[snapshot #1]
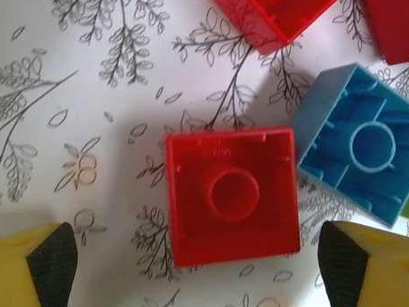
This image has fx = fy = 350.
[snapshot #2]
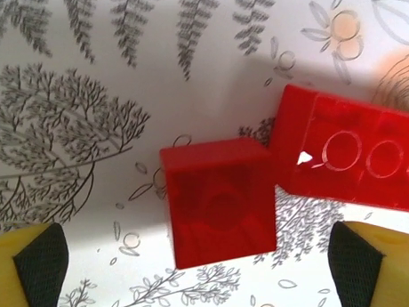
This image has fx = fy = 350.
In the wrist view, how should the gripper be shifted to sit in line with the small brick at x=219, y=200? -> 6 mm to the right; 5 mm up
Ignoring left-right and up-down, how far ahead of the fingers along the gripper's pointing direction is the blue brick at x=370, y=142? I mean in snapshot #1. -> Approx. 17 mm
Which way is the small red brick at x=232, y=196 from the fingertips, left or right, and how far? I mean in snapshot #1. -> 9 mm to the right
